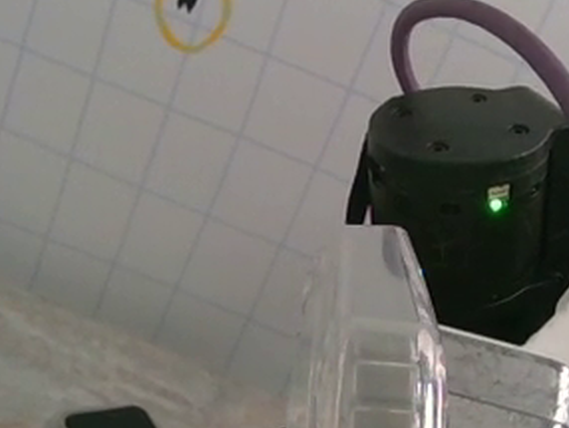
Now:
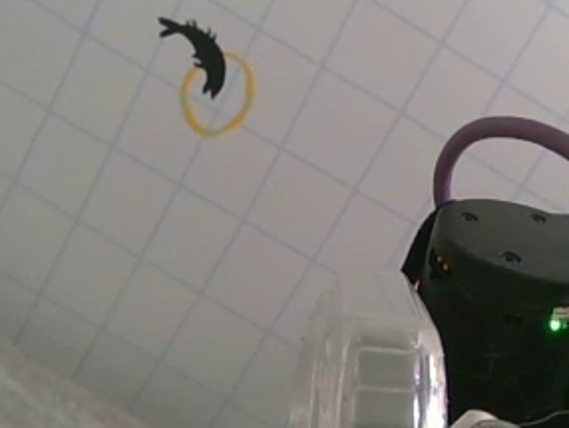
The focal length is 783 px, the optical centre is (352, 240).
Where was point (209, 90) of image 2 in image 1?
[185, 4]
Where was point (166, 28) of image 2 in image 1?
out of view
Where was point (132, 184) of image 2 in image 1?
[120, 113]
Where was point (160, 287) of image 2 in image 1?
[165, 215]
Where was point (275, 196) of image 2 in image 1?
[268, 106]
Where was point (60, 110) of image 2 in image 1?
[34, 45]
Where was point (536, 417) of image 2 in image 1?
moved
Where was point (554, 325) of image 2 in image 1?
moved
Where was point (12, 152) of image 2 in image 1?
out of view
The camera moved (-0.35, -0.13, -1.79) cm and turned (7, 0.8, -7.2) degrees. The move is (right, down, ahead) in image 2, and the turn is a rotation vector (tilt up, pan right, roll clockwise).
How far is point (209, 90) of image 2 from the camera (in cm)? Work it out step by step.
In image 1: (185, 4)
Lens distortion: small
Corrected for the turn = (185, 4) rotated by (-7, -0.8, 7.2) degrees = (203, 85)
Parallax in x = 203 - 209 = -6 px, too small to triangulate
Depth ~ 73.1 cm
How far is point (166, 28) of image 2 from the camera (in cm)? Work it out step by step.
In image 1: out of view, so can't triangulate
Depth ~ 72.0 cm
